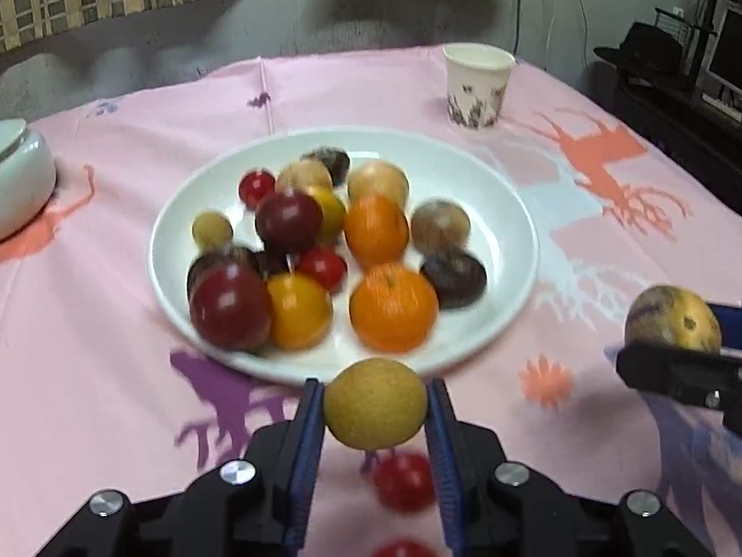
Suppose the yellow-orange round fruit located at <300, 310> is rotated so it points at the speckled fruit located at <674, 318>. Does it then point left or right in the camera's view?

right

The arm must reach the yellow-orange round fruit located at <300, 310>, starting from the speckled fruit located at <674, 318>; which direction across the image is that, right or left?

left

If the camera pans steadily, which direction, right or left, makes the wide white oval plate located at <502, 224> drop out of view soonest?

left

Suppose the small round yellow-brown fruit located at <375, 413> and the yellow-orange round fruit located at <300, 310> were aligned directly in front of the lens, one behind the other. Which would be hidden, the yellow-orange round fruit located at <300, 310> or the small round yellow-brown fruit located at <375, 413>?

the yellow-orange round fruit

With the white patterned paper cup located at <476, 84> in the right hand and the small round yellow-brown fruit located at <375, 413> in the left, each pinched across its width, which hand has the smaller gap between its fingers, right arm or left arm?

left arm

